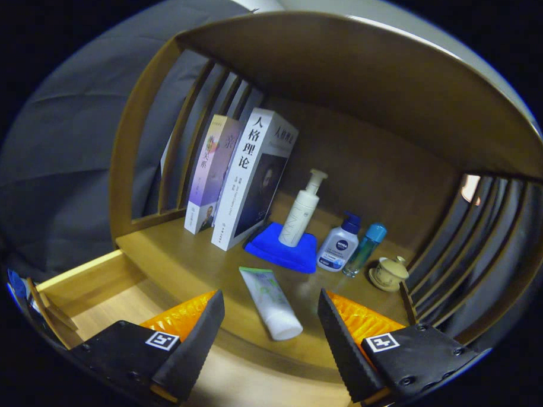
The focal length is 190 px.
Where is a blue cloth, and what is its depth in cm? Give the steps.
Location: (294, 258)
Opposite edges: (255, 236), (316, 256)
Apparent size = √((316 - 255)² + (256 - 236)²) = 64 px
True size ≈ 12.2 cm
Distance = focal length × true size / apparent size = 190 × 12.2 / 64 = 36.2 cm
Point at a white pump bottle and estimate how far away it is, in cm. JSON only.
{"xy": [302, 209], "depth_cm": 35.6}
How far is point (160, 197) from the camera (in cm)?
30.7
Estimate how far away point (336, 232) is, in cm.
34.0
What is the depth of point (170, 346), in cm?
5.7
